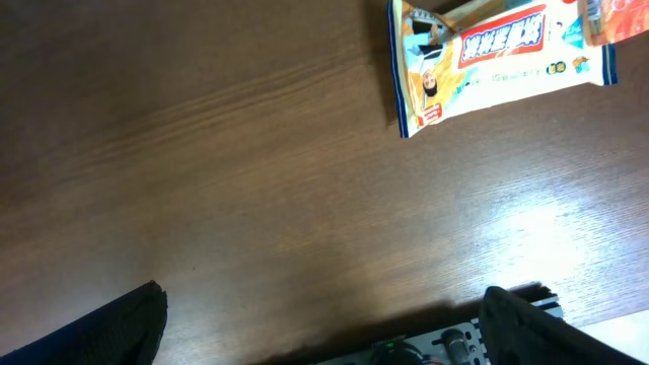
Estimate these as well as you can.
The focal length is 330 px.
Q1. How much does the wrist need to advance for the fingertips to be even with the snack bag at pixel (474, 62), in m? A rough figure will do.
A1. The snack bag at pixel (474, 62) is 0.28 m ahead.

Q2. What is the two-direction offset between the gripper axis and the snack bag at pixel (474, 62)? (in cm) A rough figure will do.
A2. To line the gripper up with the snack bag at pixel (474, 62) in its own frame, it should move 15 cm to the right and 4 cm up.

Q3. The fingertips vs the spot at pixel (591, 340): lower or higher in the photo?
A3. In the photo, the fingertips appear higher than the spot at pixel (591, 340).

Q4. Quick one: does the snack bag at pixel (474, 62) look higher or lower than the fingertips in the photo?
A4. In the photo, the snack bag at pixel (474, 62) appears higher than the fingertips.

